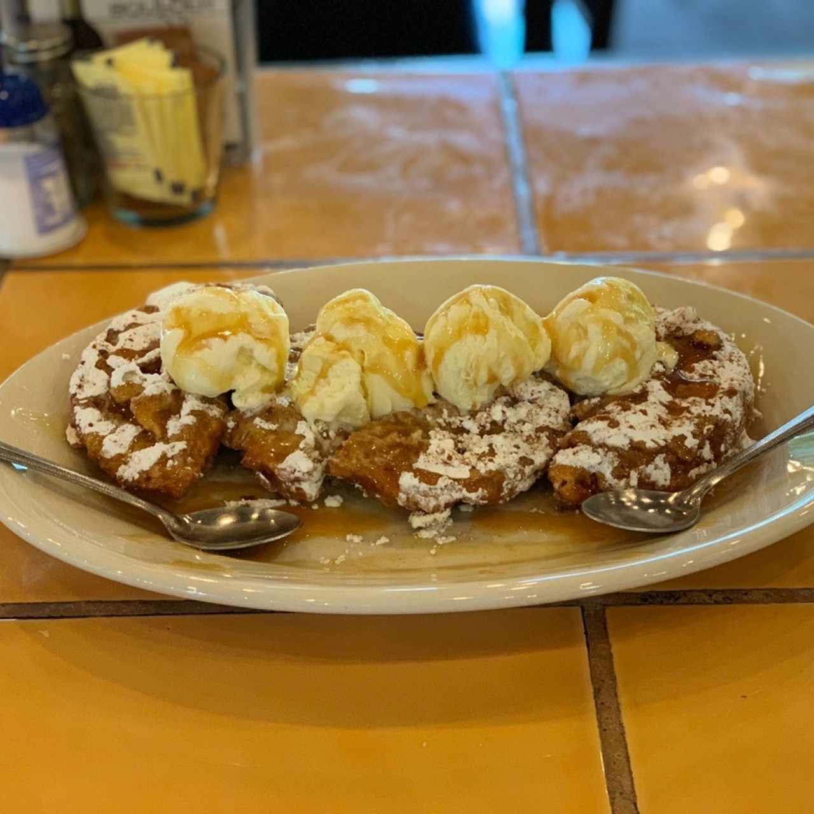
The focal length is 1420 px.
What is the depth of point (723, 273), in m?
0.814
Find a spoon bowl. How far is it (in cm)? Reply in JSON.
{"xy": [231, 528], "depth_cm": 57.7}
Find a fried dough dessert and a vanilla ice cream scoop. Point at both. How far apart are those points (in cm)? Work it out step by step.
Fried dough dessert: pixel (456, 450), depth ≈ 59.5 cm
Vanilla ice cream scoop: pixel (360, 363), depth ≈ 59.7 cm
Gap across the image ≈ 5.4 cm
Depth gap = 59.7 - 59.5 = 0.2 cm
Distance = sqrt(gap across the image^2 + depth gap^2) = sqrt(5.4^2 + 0.2^2) = 5.4 cm
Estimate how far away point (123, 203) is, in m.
0.865
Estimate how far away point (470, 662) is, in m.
0.558
